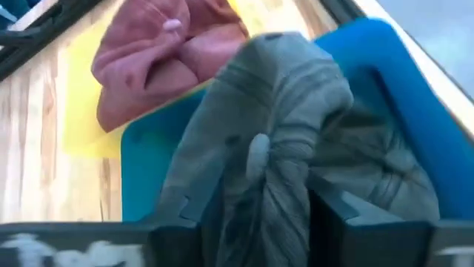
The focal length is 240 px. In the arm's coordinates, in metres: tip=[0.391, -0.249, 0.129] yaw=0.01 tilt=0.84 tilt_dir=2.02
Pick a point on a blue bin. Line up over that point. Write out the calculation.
Blue bin: pixel (152, 160)
Where the gripper would land: (310, 202)
Offset right in the image ≈ -0.150 m
Offset up in the image ≈ 0.044 m
Image right, in the arm's axes = (cos(yaw), sin(yaw)) = (cos(0.01), sin(0.01)) = (1.000, 0.010)
Image up, in the arm's axes = (-sin(yaw), cos(yaw)) = (-0.010, 1.000)
Move = offset right × image right + offset up × image up = -0.150 × (1.000, 0.010) + 0.044 × (-0.010, 1.000) = (-0.150, 0.042) m
New position = tip + move = (0.391, -0.249) + (-0.150, 0.042) = (0.241, -0.207) m
Length of the move = √((-0.150)² + 0.042²) = 0.156 m
Lined up before the move (within 0.02 m)? 0.156 ≥ 0.02, so no
